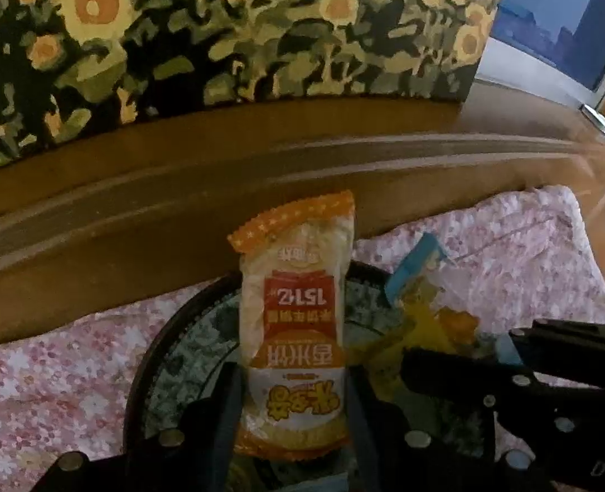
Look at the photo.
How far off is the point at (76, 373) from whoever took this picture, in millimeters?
129 mm
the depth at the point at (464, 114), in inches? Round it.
8 in
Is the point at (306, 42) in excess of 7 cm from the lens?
yes
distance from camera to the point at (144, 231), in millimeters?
123 mm
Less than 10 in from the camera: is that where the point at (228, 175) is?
yes
